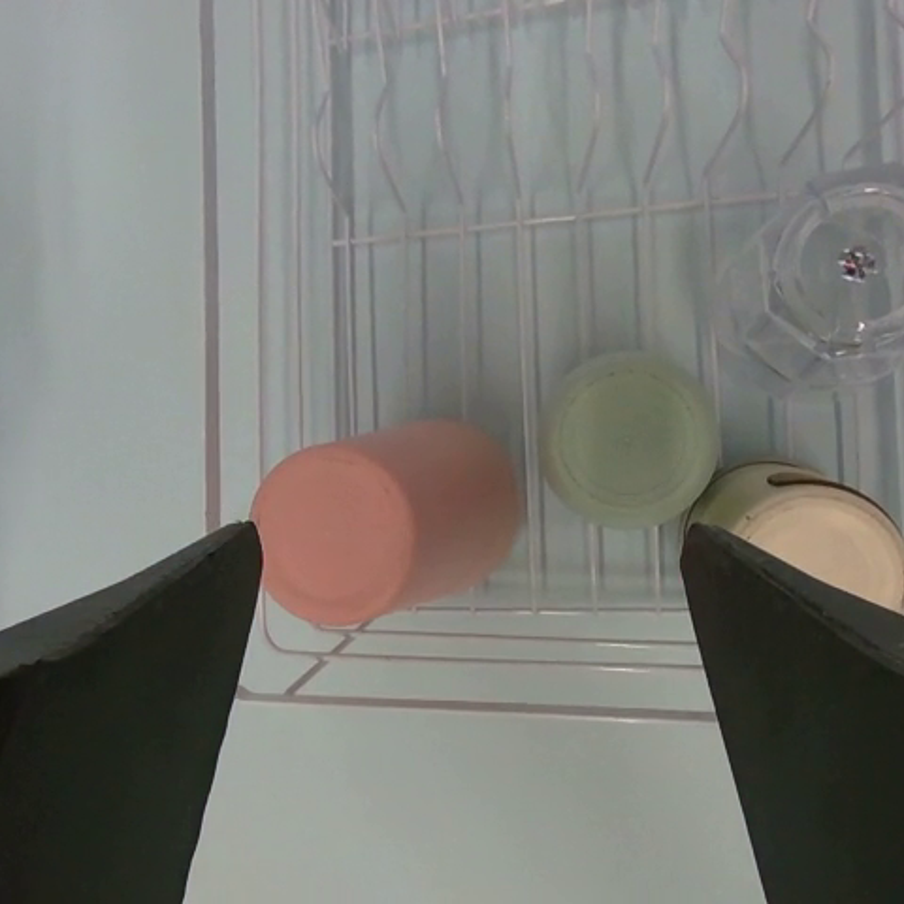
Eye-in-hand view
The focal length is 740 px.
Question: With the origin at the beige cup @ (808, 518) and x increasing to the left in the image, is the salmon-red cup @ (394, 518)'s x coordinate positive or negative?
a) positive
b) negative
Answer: a) positive

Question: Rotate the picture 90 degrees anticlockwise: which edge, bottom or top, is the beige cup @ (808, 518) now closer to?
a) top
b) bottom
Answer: a) top

